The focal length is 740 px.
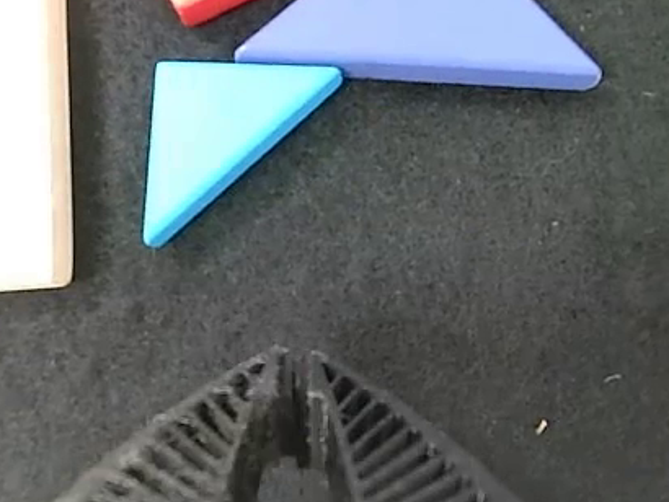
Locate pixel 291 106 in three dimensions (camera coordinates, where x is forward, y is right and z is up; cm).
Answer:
(13.4, -0.8, 2.6)

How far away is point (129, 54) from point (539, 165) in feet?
0.266

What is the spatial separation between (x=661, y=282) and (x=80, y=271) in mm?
107

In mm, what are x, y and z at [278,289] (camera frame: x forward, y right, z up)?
(138, -10, -7)

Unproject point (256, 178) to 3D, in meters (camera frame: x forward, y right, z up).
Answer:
(0.140, -0.015, 0.014)

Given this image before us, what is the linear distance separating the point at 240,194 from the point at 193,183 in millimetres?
10

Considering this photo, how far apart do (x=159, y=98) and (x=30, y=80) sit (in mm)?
27

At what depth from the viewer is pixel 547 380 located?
13.2 centimetres

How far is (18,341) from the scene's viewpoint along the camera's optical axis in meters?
0.141

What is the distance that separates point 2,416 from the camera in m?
0.139

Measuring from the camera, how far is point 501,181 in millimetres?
136

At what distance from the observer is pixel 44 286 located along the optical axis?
14.0 centimetres

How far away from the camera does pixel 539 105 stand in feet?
0.451

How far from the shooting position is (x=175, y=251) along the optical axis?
140 mm

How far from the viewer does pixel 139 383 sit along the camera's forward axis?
0.452ft

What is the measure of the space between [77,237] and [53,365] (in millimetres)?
25

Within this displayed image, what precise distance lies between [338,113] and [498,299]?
0.046 metres

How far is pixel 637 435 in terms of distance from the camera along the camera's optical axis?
0.129 m
